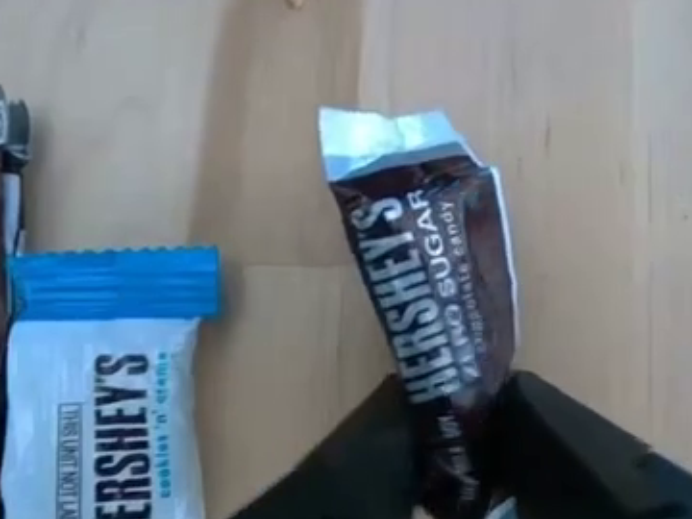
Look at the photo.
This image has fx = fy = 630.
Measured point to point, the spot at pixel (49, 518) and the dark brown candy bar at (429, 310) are 3 in apart.
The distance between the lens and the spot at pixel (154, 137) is 5 in.
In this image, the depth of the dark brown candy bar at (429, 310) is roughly 3 in.
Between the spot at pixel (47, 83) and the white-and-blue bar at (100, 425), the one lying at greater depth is the spot at pixel (47, 83).
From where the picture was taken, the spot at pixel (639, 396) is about 4 in away.
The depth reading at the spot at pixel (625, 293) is 4 in.
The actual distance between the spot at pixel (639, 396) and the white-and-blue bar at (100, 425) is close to 4 in.
